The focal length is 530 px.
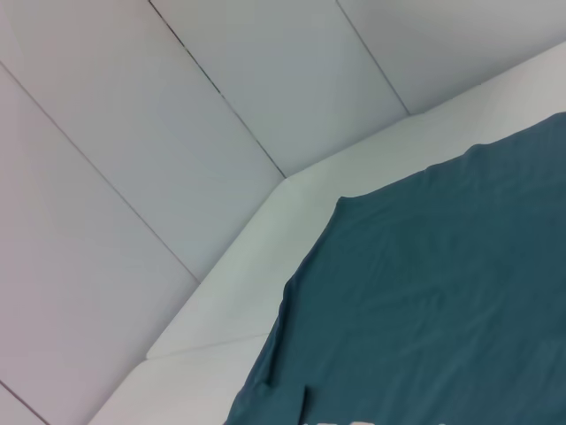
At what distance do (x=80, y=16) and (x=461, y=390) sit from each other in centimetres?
106.8

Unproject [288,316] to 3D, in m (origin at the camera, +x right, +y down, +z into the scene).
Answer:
(0.001, 0.139, 0.734)

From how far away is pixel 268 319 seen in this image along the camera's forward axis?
0.78 m

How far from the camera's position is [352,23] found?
1054mm

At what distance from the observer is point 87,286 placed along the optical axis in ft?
3.24

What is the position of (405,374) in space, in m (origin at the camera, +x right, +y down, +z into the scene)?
(0.105, 0.143, 0.482)

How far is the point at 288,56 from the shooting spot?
3.828 feet

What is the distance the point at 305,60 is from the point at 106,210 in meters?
0.52

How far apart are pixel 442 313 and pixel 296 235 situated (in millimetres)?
485

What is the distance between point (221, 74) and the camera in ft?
4.22

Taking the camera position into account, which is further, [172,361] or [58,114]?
[58,114]

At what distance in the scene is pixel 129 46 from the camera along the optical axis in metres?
1.20

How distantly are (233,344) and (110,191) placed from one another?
46.2cm

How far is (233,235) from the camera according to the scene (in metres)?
1.24

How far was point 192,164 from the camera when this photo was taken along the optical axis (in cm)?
122.1

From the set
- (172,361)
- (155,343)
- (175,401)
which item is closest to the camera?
(175,401)

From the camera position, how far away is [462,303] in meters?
0.51

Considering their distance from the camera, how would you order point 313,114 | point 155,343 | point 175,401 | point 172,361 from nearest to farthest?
point 175,401
point 172,361
point 155,343
point 313,114

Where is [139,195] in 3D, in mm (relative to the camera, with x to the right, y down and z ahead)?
(-308, -40, 1112)

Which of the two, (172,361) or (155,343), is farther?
(155,343)

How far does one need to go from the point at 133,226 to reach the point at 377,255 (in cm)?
57.2

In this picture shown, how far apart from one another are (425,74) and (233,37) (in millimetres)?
440

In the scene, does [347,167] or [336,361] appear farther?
[347,167]
